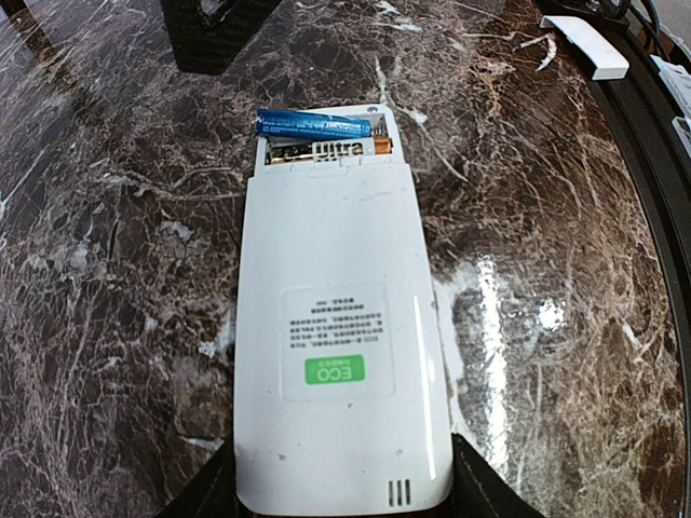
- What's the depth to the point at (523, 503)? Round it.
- Roughly 6 centimetres.
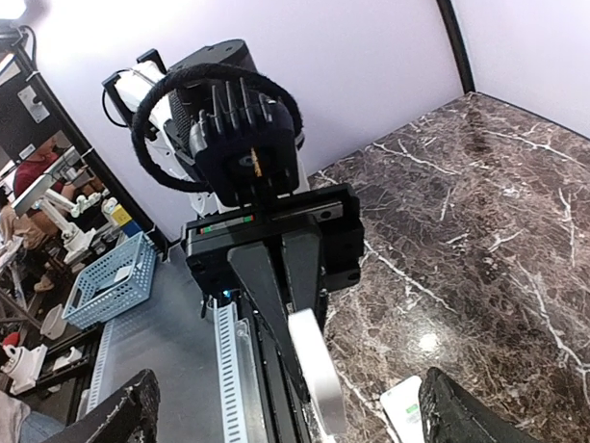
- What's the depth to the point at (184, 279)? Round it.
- Roughly 75 centimetres.
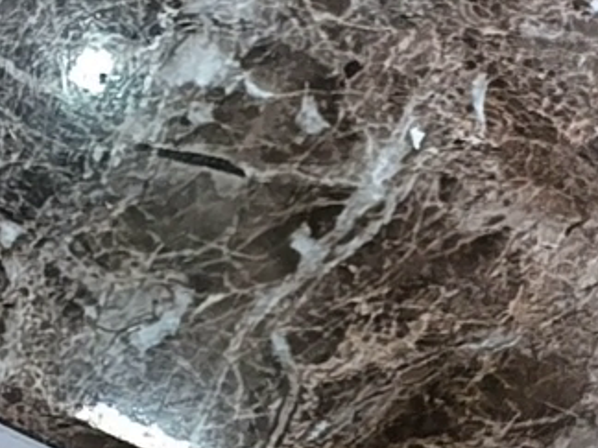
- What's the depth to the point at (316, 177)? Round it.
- Roughly 11 centimetres.
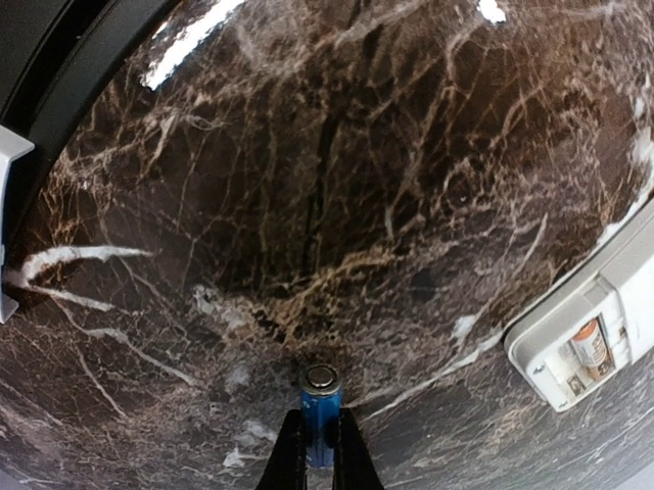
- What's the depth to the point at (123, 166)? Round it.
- Roughly 6 centimetres.
